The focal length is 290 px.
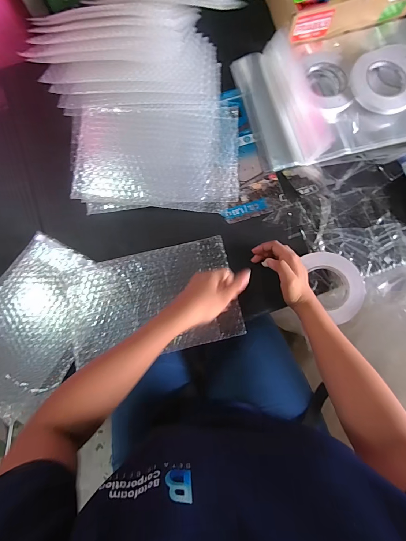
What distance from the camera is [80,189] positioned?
548mm

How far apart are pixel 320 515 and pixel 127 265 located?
43.3cm

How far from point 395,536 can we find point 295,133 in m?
0.590

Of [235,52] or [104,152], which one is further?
[235,52]

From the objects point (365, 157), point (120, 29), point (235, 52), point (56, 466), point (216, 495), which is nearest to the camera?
point (216, 495)

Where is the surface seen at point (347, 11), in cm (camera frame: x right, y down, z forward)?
(28.0, -50.6, 58.5)

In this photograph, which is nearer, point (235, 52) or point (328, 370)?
point (328, 370)

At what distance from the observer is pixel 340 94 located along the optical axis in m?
0.582

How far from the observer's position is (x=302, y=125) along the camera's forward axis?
1.859ft

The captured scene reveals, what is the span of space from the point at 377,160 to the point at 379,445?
1.574 feet

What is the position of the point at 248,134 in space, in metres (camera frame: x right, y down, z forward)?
(0.090, -0.276, 0.600)

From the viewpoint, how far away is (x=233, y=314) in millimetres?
531

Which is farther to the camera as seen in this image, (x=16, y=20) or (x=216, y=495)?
(x=16, y=20)

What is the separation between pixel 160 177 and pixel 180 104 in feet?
0.481

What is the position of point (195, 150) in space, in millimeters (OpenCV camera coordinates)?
(-16, -231, 563)

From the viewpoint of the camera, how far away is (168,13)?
53.0cm

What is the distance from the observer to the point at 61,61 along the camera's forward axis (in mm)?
551

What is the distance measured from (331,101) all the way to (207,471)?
0.638 meters

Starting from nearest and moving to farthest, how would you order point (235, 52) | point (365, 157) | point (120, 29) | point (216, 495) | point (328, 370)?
point (216, 495) → point (328, 370) → point (120, 29) → point (365, 157) → point (235, 52)

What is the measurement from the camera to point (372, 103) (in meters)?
0.576

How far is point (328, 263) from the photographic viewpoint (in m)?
0.538

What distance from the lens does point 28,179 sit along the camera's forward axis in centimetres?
58.8

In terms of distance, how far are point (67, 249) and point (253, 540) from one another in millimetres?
508
